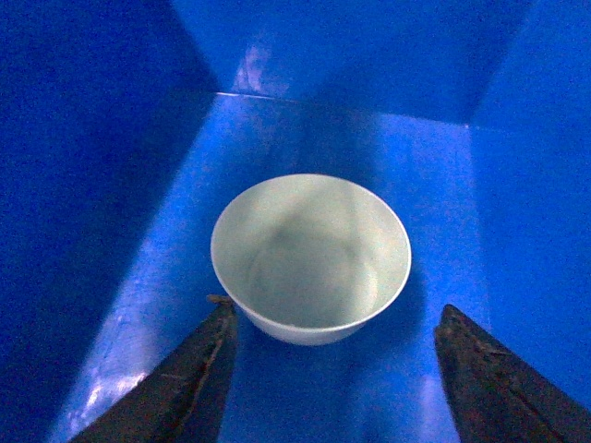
Could you work out the distance between the surface at (153, 46) and the surface at (470, 425)? Roughly is fine. ~36 cm.
Which has more distance from the camera: the surface at (470, 425) or the surface at (108, 414)? The surface at (470, 425).
What is the distance between the camera and the surface at (223, 173)? Roughly is fine. ~31 cm.
Is it more than 72 cm from the camera to the surface at (153, 46)? Nope.
Is the surface at (144, 126) nearer to the point the photo was taken from than the surface at (81, 420)? Nope.
Distance of the surface at (422, 24) from the lens? Roughly is fine. ~29 cm.
